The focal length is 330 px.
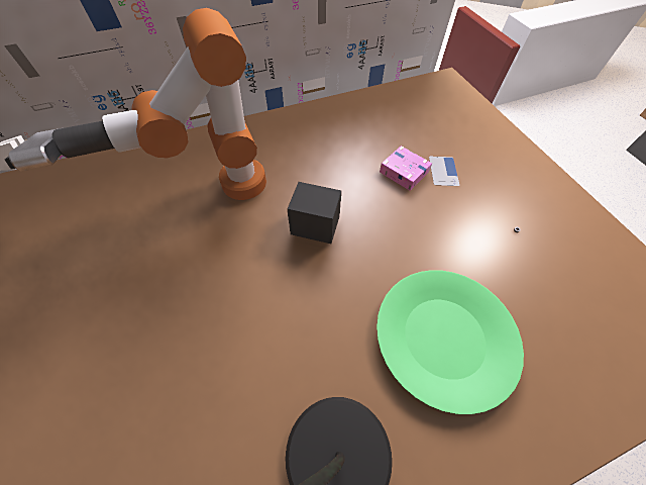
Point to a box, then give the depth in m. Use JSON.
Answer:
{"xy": [405, 168], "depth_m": 0.677}

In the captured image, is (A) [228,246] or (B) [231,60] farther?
(A) [228,246]

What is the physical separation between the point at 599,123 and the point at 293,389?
91.15 inches

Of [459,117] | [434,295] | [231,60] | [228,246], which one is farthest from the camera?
[459,117]

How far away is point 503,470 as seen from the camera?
42.5cm

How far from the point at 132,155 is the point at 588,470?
0.964 m

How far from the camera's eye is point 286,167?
714 mm

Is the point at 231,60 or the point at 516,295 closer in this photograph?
the point at 231,60

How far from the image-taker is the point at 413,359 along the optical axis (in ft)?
1.620

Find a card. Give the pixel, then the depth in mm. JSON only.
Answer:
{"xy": [444, 171], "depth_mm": 710}

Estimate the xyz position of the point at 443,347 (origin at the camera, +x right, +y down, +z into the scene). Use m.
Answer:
(0.186, 0.161, 0.505)

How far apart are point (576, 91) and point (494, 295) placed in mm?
2234

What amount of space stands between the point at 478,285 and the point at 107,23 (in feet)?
2.760

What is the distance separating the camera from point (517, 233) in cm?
62.5

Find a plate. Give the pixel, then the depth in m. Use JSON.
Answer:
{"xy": [450, 342], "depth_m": 0.509}

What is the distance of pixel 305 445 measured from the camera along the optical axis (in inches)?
16.63

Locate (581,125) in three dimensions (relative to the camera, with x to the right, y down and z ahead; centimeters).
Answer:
(147.1, -66.2, 185.6)

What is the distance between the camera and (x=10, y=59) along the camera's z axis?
2.031ft

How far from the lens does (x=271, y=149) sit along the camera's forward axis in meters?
0.744

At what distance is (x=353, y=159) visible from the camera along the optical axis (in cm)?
72.9
